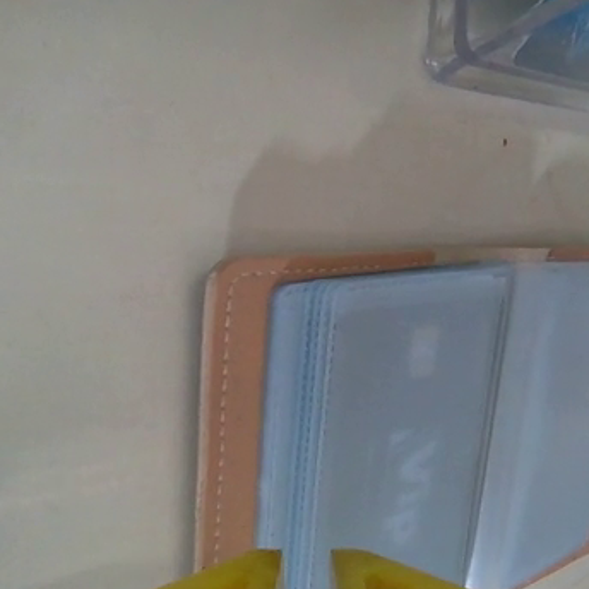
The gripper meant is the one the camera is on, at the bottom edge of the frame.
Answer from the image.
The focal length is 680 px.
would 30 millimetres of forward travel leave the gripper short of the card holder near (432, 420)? yes
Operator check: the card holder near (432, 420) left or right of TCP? right
